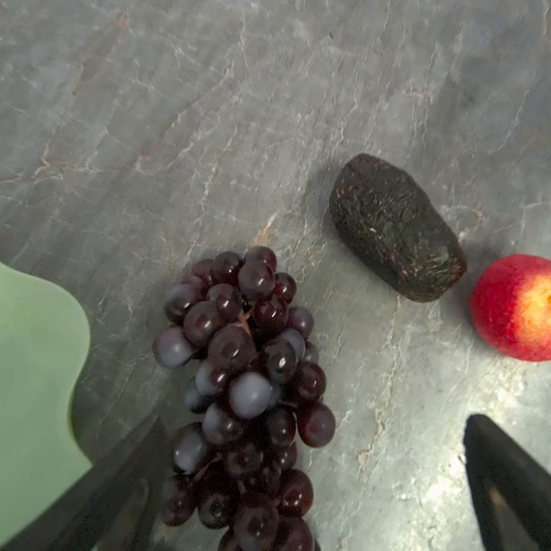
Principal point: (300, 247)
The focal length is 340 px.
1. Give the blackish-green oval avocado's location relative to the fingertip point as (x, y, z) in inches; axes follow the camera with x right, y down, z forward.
(1.7, -2.4, 3.2)
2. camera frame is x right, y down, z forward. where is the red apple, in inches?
(4.2, 1.0, 6.3)
